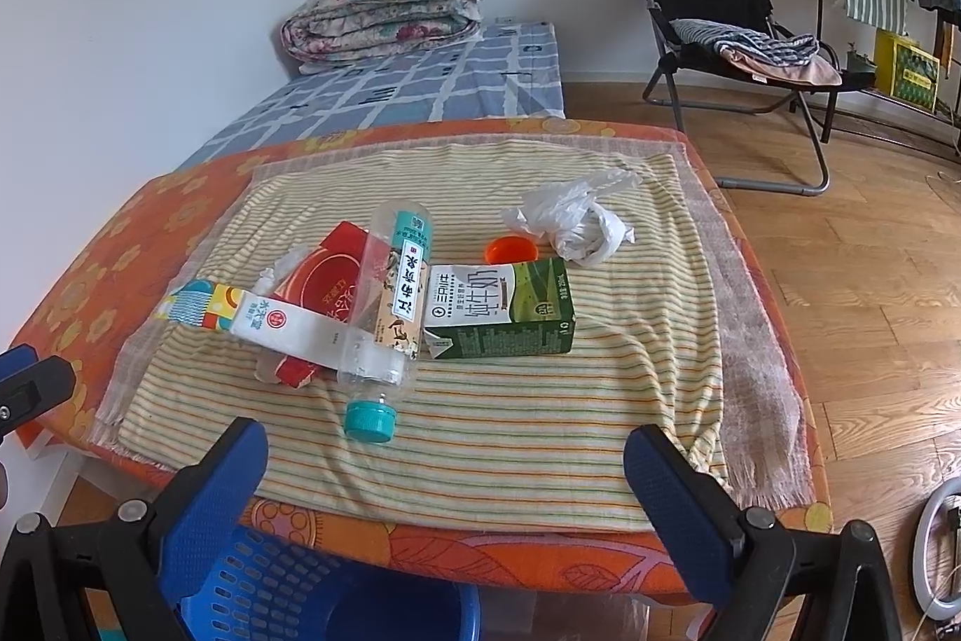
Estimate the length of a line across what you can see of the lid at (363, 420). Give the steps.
True span ≈ 3.1 cm
Edge pixels: (344, 418), (394, 425)
Span in the image = √((394 − 344)² + (425 − 418)²) = 50 px
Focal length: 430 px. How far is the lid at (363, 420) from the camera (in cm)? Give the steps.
Distance from the camera = focal length × true span / span in the image = 430 × 3.1 / 50 = 26.7 cm
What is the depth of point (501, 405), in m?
0.29
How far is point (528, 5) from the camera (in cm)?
149.4
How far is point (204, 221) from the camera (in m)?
0.60
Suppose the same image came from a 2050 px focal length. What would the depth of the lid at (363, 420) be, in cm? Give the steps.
Distance from the camera = focal length × true span / span in the image = 2050 × 3.1 / 50 = 127.1 cm
